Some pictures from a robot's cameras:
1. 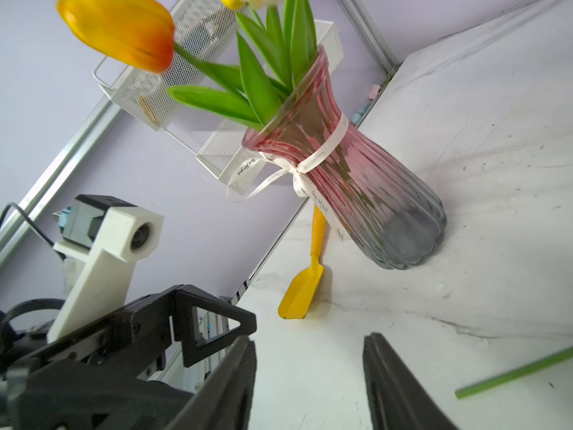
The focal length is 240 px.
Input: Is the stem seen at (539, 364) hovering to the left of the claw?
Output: no
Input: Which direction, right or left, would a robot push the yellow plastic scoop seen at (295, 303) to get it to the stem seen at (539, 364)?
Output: right
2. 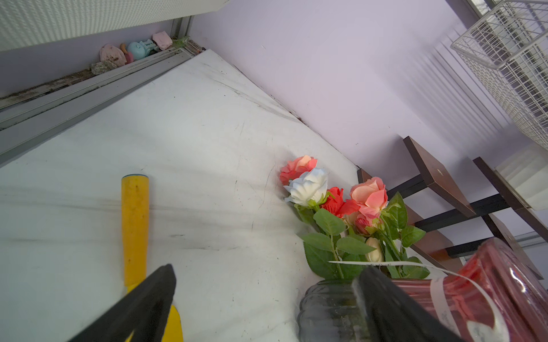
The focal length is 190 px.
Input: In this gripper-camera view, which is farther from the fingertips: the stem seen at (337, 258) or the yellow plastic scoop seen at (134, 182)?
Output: stem
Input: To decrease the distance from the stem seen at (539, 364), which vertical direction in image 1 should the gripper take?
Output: down
